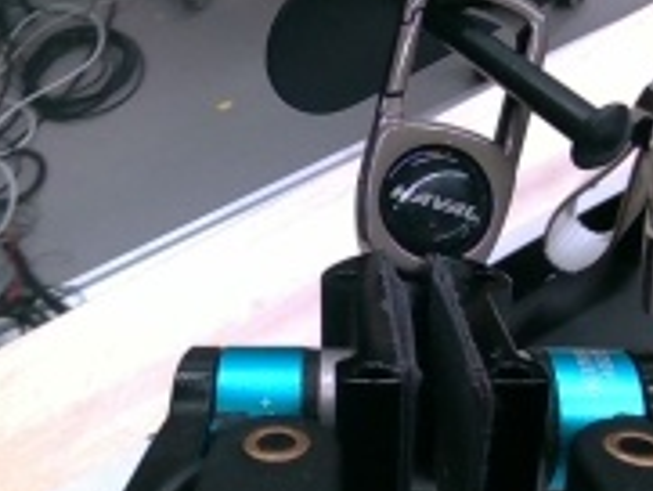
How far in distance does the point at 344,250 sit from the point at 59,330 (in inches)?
5.08

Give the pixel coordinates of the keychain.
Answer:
[434,196]

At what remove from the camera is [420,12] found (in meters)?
0.120

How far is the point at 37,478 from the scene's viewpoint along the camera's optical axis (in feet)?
0.988

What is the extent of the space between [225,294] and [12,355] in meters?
0.096

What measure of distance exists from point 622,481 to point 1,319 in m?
1.151

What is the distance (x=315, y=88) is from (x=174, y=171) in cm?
113.9

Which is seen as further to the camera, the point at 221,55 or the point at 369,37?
the point at 221,55

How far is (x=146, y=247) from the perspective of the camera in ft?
3.798

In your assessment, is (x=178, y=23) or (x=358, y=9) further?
(x=178, y=23)

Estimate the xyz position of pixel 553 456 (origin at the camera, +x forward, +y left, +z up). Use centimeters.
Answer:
(8.0, -2.4, -2.2)

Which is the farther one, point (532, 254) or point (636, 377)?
point (532, 254)

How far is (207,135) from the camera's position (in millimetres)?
1265

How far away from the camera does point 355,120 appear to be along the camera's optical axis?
123.4 cm

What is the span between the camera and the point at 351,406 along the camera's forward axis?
0.080 meters

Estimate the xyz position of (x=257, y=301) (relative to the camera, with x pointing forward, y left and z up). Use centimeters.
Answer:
(33.3, 2.9, -2.4)

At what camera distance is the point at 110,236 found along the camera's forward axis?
3.877 ft

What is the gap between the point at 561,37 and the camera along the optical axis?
1.279 meters
